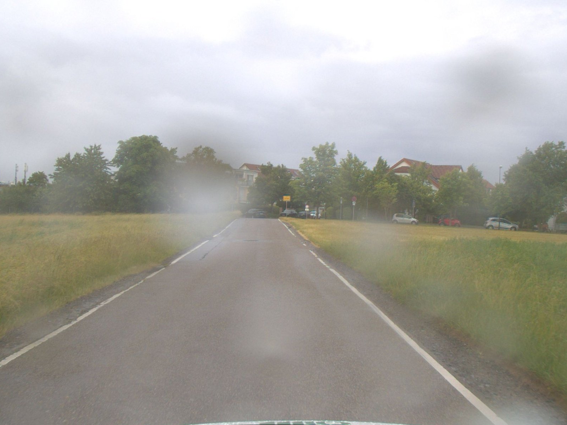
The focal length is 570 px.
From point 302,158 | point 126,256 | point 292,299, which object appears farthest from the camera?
point 302,158

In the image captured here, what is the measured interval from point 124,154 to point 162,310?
71244mm

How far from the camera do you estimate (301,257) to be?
1856 cm

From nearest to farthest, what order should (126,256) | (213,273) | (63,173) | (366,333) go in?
(366,333) → (213,273) → (126,256) → (63,173)

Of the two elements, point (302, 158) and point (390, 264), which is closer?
point (390, 264)

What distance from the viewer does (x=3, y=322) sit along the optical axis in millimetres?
7251

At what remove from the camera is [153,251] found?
17.3m

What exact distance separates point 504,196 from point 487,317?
223 feet

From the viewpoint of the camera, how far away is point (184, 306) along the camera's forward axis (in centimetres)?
895

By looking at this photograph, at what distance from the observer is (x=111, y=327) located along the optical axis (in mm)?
7290

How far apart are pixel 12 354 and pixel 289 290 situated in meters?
5.64

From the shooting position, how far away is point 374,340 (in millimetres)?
6899

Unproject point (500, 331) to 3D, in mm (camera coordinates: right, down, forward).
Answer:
(2520, 1318, 6694)

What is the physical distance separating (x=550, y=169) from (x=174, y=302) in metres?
68.8

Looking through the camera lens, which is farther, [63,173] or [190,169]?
[190,169]

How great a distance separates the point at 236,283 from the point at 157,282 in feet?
5.55

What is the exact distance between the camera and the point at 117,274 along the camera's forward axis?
43.1 ft

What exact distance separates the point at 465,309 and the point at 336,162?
6847 cm

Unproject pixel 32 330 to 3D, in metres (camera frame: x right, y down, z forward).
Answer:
(-3.20, 1.44, 7.26)

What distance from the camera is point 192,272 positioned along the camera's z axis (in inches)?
565

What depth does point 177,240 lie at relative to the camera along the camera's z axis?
20.6m

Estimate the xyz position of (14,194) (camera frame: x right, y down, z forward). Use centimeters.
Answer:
(-3384, -217, 7149)

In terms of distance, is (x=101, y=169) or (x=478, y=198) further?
(x=478, y=198)
